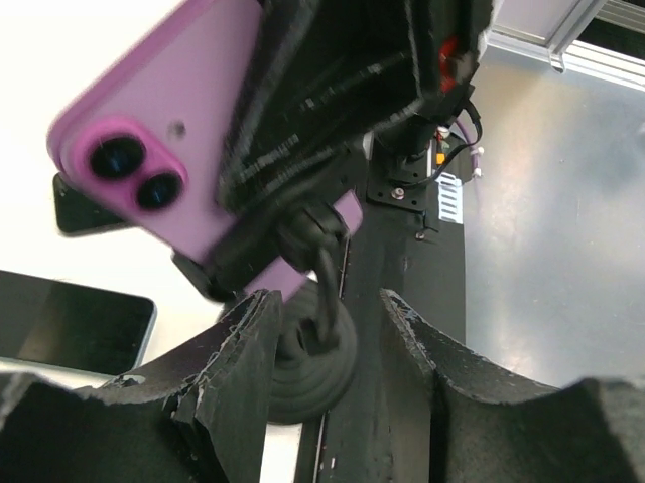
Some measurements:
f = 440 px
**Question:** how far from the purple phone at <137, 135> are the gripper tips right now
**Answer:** About 3.0 in.

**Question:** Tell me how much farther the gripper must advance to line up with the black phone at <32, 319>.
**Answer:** About 3.8 in.

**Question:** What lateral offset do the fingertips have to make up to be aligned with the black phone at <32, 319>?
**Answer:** Left: 9.6 in.

